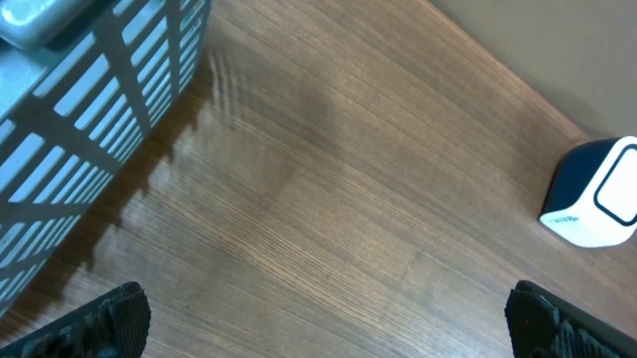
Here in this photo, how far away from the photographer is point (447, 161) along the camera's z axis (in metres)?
0.429

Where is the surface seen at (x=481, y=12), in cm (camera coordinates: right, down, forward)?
(20.1, -20.5, 43.5)

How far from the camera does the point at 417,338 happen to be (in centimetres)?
38.8

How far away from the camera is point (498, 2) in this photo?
1.352ft

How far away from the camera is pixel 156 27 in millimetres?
159

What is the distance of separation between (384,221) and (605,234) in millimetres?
268

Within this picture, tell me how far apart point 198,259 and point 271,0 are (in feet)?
0.918

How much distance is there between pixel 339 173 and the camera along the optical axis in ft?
1.270

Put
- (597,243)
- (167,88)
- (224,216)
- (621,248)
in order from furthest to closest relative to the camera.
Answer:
(621,248)
(597,243)
(224,216)
(167,88)

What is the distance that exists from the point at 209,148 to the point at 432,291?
0.283m

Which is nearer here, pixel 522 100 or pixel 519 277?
pixel 519 277

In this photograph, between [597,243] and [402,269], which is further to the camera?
[597,243]

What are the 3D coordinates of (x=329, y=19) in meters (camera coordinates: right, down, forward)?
(0.013, -0.181, 0.408)

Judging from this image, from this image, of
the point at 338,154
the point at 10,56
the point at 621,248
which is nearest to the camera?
the point at 10,56

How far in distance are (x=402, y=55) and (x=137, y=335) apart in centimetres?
41.3

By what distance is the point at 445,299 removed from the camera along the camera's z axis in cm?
40.4

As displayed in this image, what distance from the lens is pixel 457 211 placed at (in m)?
0.423

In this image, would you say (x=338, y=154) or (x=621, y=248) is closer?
(x=338, y=154)

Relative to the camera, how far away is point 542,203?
0.462 m

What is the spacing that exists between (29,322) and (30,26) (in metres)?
0.319

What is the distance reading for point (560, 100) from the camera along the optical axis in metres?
0.485

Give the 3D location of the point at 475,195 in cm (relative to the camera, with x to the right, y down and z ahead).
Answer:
(19.1, 2.0, 43.4)

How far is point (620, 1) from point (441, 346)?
1.309ft
